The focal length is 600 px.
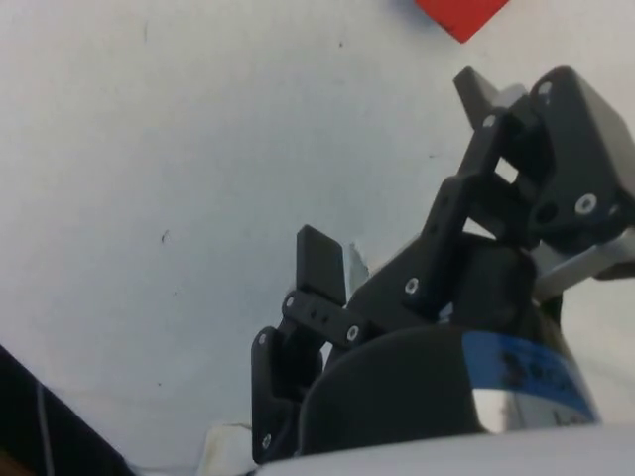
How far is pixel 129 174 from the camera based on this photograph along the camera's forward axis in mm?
456

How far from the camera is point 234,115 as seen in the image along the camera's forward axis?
1.372 ft

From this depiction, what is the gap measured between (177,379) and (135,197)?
236 mm

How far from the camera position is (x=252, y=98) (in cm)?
40.9

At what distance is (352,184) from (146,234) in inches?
6.93

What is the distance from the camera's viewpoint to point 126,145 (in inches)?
17.25

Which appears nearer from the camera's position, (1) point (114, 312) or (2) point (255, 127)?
(2) point (255, 127)

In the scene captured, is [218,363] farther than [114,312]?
Yes

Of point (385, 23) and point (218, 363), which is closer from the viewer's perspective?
point (385, 23)

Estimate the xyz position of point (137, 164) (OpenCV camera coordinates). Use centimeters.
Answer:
(-13.5, -6.3, 44.9)

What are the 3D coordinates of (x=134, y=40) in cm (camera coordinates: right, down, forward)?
(-11.7, -13.2, 38.5)

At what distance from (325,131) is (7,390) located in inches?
18.44

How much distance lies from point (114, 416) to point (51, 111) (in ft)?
1.272

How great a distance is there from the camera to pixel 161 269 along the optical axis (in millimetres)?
522

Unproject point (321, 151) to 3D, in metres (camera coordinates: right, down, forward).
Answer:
(0.002, -0.070, 0.434)

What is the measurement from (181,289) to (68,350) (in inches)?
6.16

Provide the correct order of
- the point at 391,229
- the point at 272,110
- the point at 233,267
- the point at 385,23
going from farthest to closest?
the point at 233,267, the point at 391,229, the point at 272,110, the point at 385,23

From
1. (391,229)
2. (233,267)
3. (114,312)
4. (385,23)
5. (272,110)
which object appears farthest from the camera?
(114,312)

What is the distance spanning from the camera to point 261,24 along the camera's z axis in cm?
37.5

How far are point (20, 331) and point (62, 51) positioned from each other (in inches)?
12.26

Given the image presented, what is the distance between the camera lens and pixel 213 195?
466mm

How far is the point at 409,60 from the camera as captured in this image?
386mm

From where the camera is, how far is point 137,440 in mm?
714
